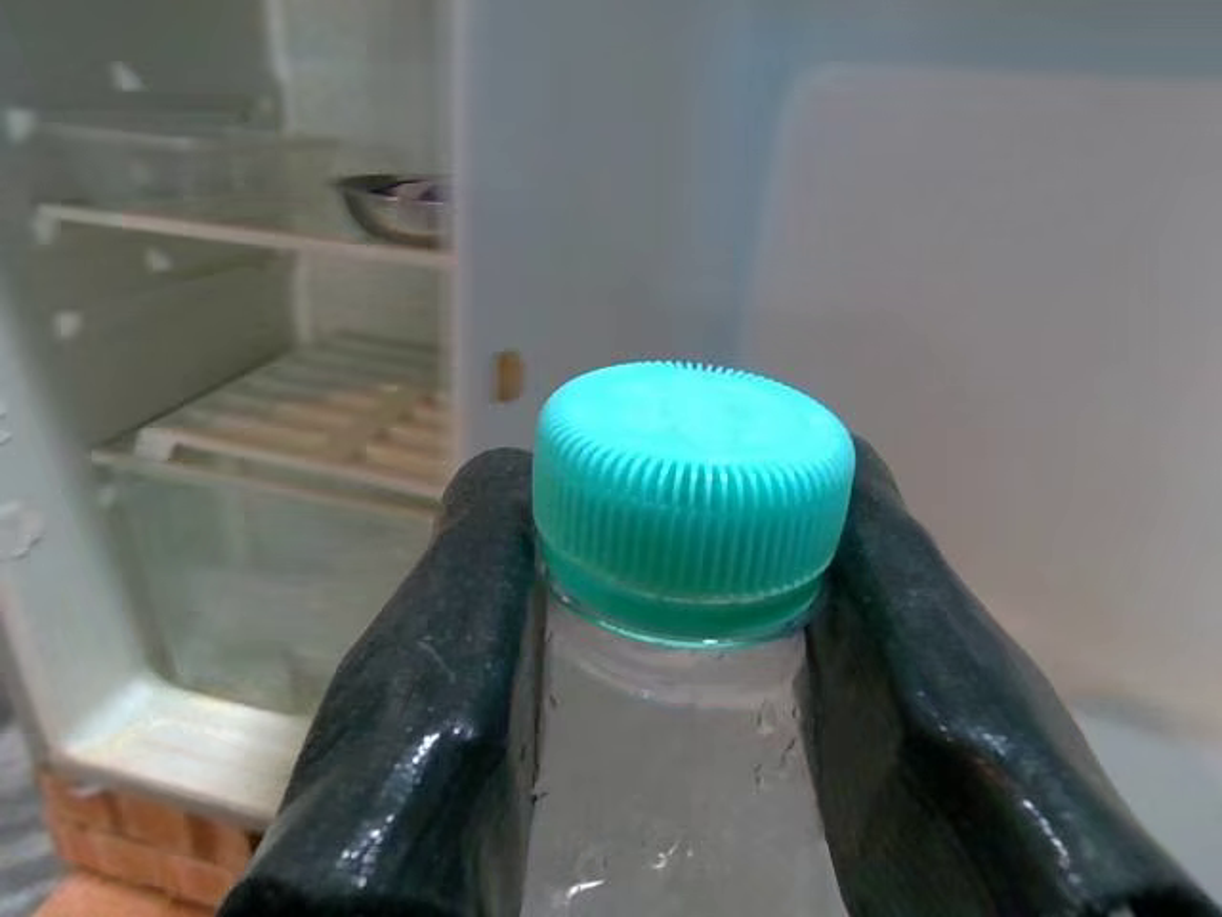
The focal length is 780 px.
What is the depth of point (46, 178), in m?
0.50
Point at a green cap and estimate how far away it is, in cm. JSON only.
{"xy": [694, 486], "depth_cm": 6.2}
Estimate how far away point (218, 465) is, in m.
0.55
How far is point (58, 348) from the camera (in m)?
0.53
